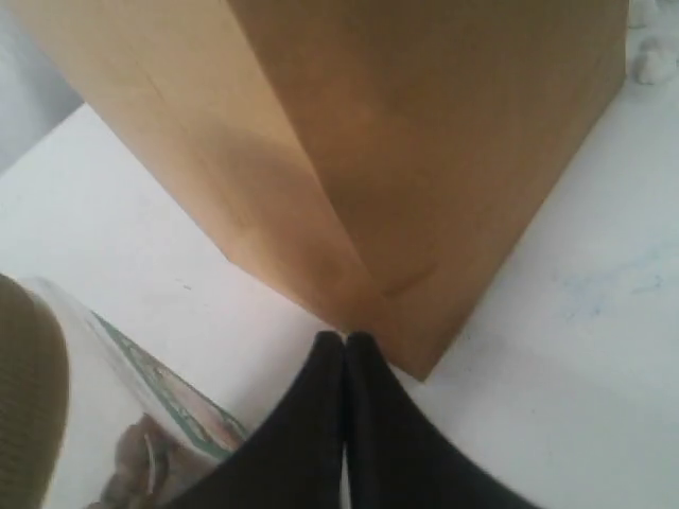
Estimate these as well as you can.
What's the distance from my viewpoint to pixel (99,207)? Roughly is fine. Approx. 16 inches.
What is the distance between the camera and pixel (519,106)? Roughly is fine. Approx. 8 inches.
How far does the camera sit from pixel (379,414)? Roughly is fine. Approx. 3 inches.
